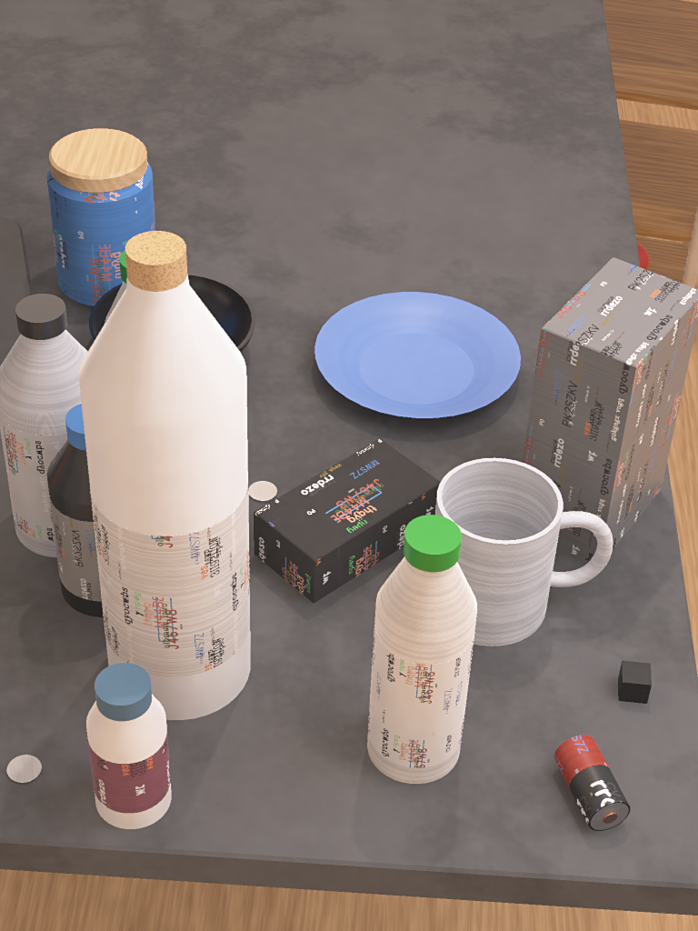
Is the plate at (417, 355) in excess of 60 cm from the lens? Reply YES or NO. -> YES
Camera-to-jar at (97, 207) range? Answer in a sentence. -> From the lens, the jar at (97, 207) is about 120.4 cm away.
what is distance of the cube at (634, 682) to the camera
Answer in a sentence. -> In this image, the depth of the cube at (634, 682) is roughly 97.5 cm.
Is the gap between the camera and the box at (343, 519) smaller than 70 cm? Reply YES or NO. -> NO
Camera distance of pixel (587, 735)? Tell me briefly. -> The depth of pixel (587, 735) is 93.4 cm.
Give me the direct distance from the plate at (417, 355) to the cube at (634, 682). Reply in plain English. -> Straight-line distance, the plate at (417, 355) to the cube at (634, 682): 36.0 cm.
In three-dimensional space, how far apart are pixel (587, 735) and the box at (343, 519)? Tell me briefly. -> From pixel (587, 735) to the box at (343, 519) it is 21.7 cm.
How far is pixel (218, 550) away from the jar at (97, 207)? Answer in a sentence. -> Taking depth into account, pixel (218, 550) and the jar at (97, 207) are 41.8 cm apart.
